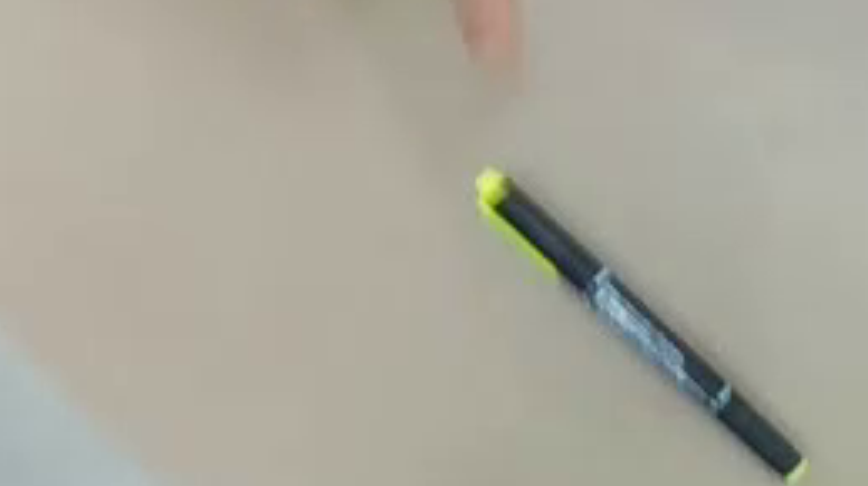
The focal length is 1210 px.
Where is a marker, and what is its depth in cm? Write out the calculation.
Location: (507, 202)
Endpoints: (478, 178), (802, 479)
Span in the image = sqrt((802 - 478)**2 + (479 - 178)**2) = 442 px
Physical span ~ 13.6 cm
Distance = focal length * physical span / span in the image = 1210 * 13.6 / 442 = 37.2 cm
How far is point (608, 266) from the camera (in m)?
0.38
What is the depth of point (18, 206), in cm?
38.9
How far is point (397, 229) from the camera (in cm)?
37.9
